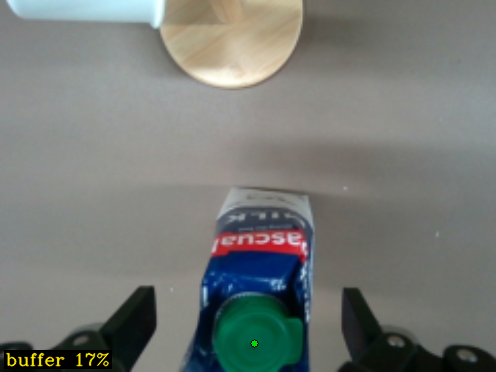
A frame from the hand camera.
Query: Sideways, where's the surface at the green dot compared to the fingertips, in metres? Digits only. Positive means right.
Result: 0.005
